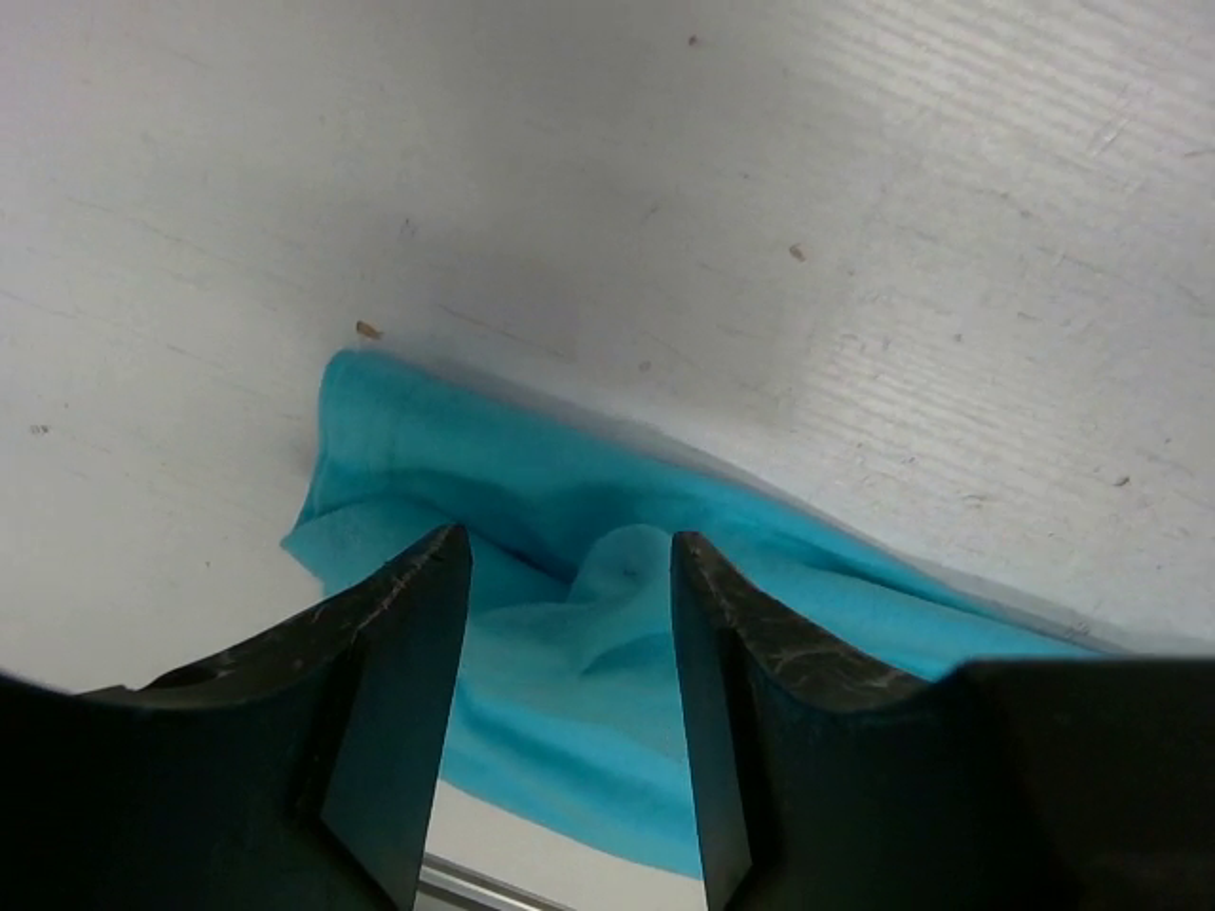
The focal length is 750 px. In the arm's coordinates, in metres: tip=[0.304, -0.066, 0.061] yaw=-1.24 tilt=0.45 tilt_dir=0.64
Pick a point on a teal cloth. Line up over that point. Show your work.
Teal cloth: pixel (583, 589)
Going straight down, the gripper lands at: (596, 459)
Error right in the image ≈ 0.000 m
Error up in the image ≈ -0.024 m
Image right, in the arm's axes = (cos(yaw), sin(yaw)) = (cos(-1.24), sin(-1.24)) = (0.325, -0.946)
Image up, in the arm's axes = (-sin(yaw), cos(yaw)) = (0.946, 0.325)
Move = error right × image right + error up × image up = 0.000 × (0.325, -0.946) + (-0.024) × (0.946, 0.325) = (-0.023, -0.008) m
Goal = tip + move = (0.304, -0.066) + (-0.023, -0.008) = (0.281, -0.074) m
Distance to move = √((-0.023)² + (-0.008)²) = 0.024 m
Lined up already (within 0.02 m)? 0.024 ≥ 0.02, so no
